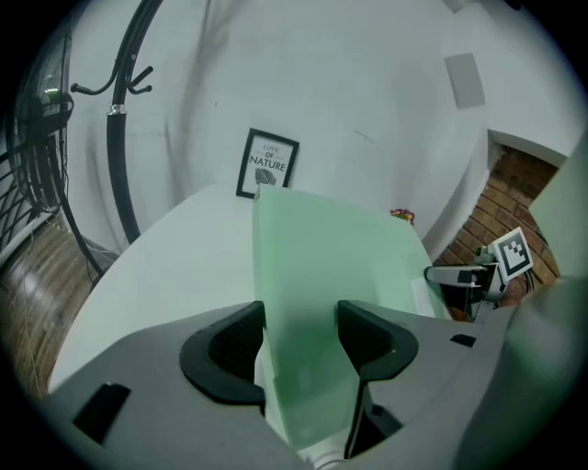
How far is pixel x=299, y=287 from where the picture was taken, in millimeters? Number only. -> 90
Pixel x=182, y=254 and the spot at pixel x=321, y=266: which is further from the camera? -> pixel x=182, y=254
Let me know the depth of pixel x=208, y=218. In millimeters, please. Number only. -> 289
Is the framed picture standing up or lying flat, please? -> Standing up, against the wall
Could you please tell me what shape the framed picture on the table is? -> The framed picture is rectangular.
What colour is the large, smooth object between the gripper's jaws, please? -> The object between the jaws is pale green.
